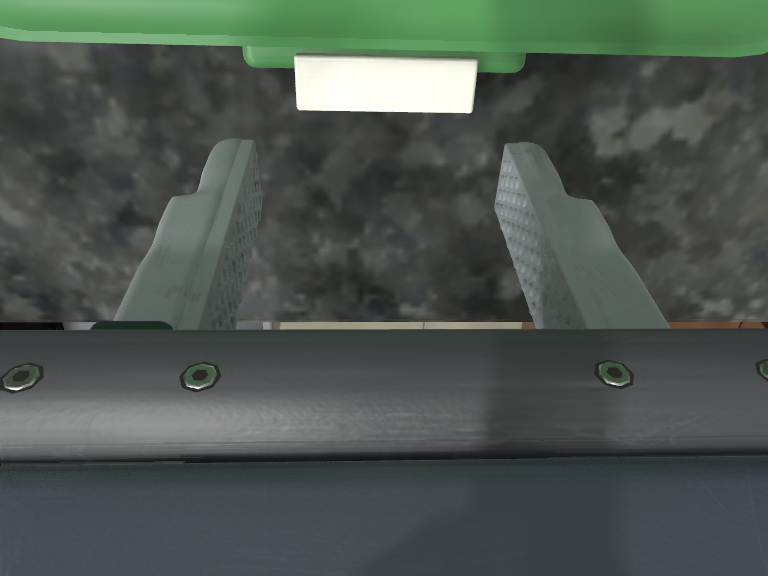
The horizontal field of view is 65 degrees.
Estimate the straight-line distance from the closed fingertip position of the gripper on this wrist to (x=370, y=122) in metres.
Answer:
0.057

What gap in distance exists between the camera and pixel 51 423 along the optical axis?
0.216 ft

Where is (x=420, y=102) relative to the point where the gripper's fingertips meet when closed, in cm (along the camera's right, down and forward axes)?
(1.0, -1.6, -1.3)

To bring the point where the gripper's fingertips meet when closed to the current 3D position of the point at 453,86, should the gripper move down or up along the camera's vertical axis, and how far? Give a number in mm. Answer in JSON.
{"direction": "up", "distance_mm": 19}

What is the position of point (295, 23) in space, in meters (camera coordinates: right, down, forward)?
(-0.018, -0.055, 0.124)

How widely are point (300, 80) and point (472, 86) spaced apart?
0.042 metres

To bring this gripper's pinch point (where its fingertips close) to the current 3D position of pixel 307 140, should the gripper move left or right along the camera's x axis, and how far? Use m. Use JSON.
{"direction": "left", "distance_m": 0.026}

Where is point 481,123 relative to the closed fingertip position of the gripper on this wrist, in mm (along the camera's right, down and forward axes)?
(36, -28, 51)

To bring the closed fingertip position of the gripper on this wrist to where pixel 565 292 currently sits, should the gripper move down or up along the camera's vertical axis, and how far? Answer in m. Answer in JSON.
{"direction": "down", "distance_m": 0.031}

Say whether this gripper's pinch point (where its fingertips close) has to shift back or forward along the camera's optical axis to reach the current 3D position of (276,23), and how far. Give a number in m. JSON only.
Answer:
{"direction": "back", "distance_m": 0.037}

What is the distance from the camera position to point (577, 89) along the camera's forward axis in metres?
0.207

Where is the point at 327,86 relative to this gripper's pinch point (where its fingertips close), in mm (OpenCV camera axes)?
(-13, -18, -16)

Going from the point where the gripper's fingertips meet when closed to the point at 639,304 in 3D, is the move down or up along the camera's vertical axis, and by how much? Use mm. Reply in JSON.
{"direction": "down", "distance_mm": 33}

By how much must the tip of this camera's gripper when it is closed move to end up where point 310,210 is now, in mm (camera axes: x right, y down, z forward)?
(-27, 1, 67)

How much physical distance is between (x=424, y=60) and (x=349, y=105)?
21 mm

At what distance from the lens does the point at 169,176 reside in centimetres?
21.8

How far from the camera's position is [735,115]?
214 millimetres

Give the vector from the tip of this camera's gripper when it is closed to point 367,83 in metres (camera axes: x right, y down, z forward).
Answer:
(-0.003, -0.019, -0.016)

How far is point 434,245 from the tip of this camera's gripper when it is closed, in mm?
82

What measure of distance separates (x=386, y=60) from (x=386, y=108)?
0.038 ft
